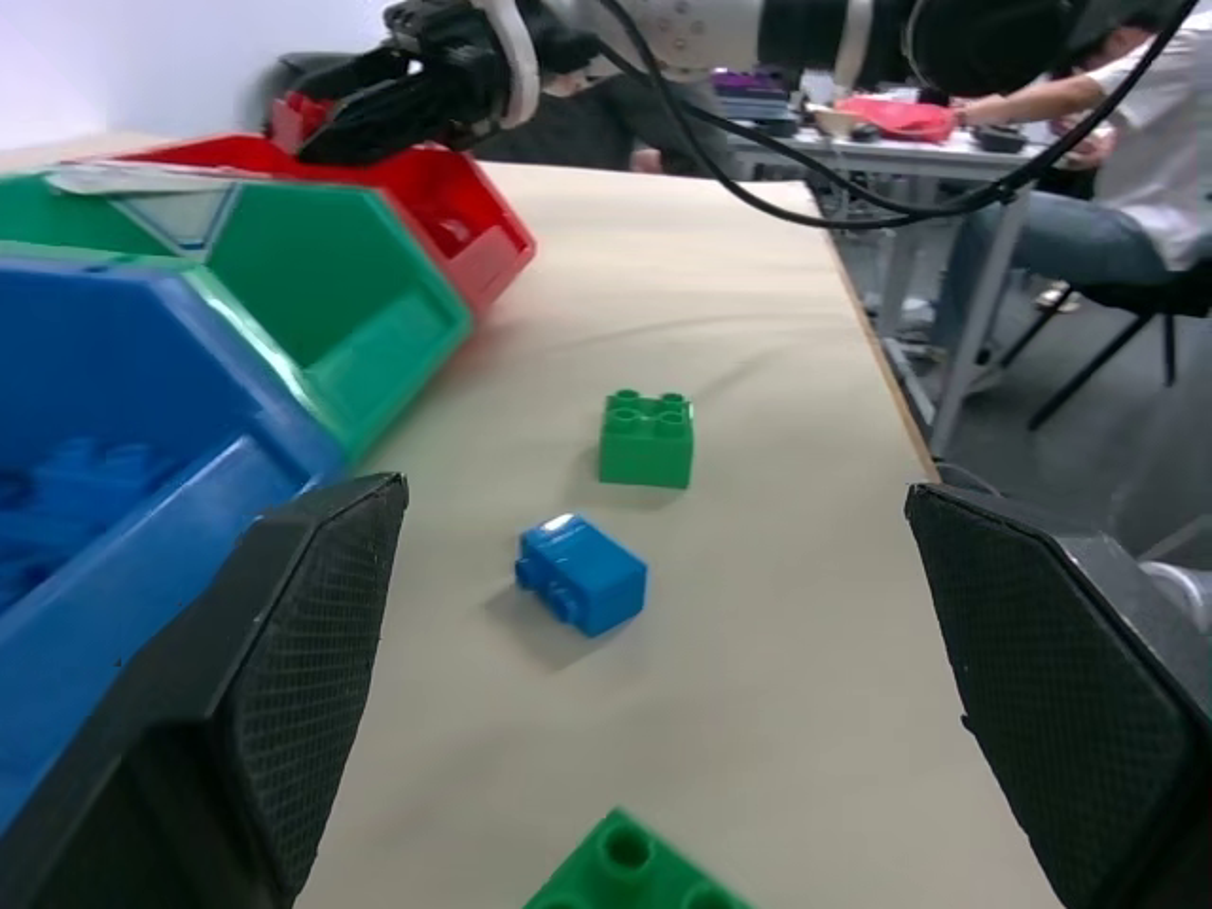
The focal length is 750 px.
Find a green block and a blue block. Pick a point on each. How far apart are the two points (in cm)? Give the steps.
Green block: pixel (646, 449), depth: about 25.6 cm
Blue block: pixel (591, 582), depth: about 19.2 cm
Difference in the image plane: about 3.9 cm
Depth difference = 25.6 - 19.2 = 6.4 cm
Straight-line distance = sqrt(difference in the image plane^2 + depth difference^2) = sqrt(3.9^2 + 6.4^2) = 7.5 cm
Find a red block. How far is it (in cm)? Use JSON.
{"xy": [447, 203], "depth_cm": 39.2}
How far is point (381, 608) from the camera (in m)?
0.094
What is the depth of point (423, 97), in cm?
32.5
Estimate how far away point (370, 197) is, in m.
0.282
